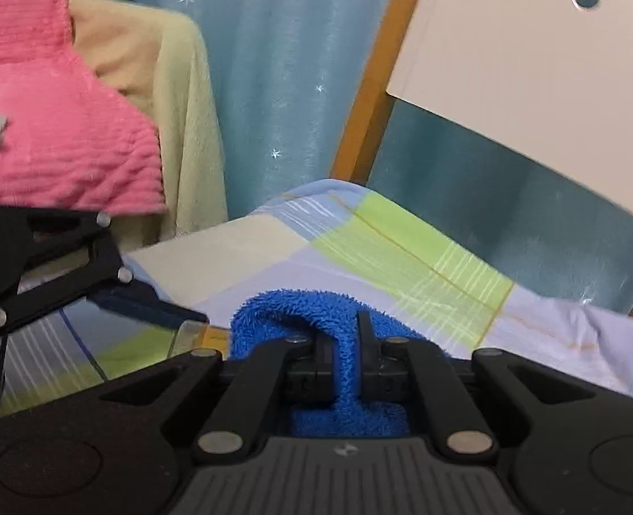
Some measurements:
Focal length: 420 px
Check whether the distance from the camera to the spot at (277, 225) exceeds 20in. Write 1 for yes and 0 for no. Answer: 0
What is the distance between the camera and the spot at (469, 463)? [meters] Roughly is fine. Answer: Its depth is about 0.05m.
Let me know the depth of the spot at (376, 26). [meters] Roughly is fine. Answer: It's roughly 0.49m from the lens.
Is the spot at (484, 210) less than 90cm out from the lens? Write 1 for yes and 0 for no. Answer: 1
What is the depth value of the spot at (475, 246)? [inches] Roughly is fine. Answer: Depth: 20in.
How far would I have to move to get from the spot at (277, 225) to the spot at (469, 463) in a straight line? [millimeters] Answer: 348mm
